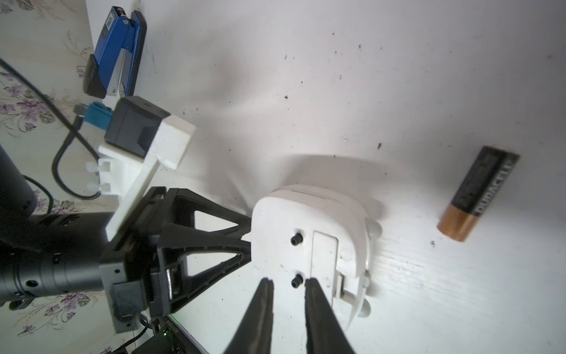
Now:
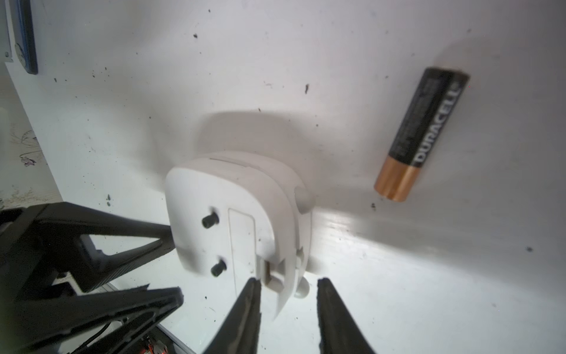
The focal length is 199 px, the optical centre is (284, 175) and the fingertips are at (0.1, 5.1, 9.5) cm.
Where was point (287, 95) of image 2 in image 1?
[361, 148]
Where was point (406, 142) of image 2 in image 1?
[468, 196]
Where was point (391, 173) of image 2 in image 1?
[453, 218]
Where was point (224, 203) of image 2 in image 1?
[311, 227]
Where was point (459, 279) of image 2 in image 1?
[513, 314]
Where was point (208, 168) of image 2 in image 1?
[295, 198]
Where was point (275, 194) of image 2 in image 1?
[354, 223]
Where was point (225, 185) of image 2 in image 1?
[314, 212]
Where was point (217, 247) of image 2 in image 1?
[297, 263]
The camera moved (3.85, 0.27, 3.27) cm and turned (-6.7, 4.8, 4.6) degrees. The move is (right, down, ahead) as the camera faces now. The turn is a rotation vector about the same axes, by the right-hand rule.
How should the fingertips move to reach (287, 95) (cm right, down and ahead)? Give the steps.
Match in image 1: (361, 148)
Lens distortion: small
Corrected for the turn = (361, 148) rotated by (6.7, -4.8, -4.6) degrees = (341, 119)
Disparity in x = 341 - 287 = 54 px
Pixels from centre = 341 - 284 = 57 px
Depth = (focal length * move right - pixels from centre * move ahead) / disparity = (199 * 3.85 - 57 * 3.27) / 54 = (766.15 - 186.39) / 54 = 579.76 / 54 = 10.7 cm
Right of the camera ~ 0.2 cm
Down from the camera ~ -4.0 cm
Offset = (right, down, depth) - fingertips = (0.2, -4.0, 10.7) - (0.1, 5.1, 9.5) = (0.1, -9.1, 1.2) cm
Between the fingers? no
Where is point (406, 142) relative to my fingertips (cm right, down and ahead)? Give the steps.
Match in image 1: (468, 196)
Lens distortion: small
Corrected for the turn = (468, 196) rotated by (6.7, -4.8, -4.6) degrees = (439, 159)
Disparity in x = 439 - 406 = 33 px
Pixels from centre = 439 - 284 = 155 px
Depth = (focal length * move right - pixels from centre * move ahead) / disparity = (199 * 3.85 - 155 * 3.27) / 33 = (766.15 - 506.85) / 33 = 259.3 / 33 = 7.9 cm
Right of the camera = (x - centre x) * depth / focal length = (406 - 284) * 7.9 / 199 = 4.8 cm
Down from the camera = (y - centre y) * depth / focal length = (142 - 175) * 7.9 / 199 = -1.3 cm
Offset = (right, down, depth) - fingertips = (4.8, -1.3, 7.9) - (0.1, 5.1, 9.5) = (4.7, -6.4, -1.6) cm
Between the fingers? no
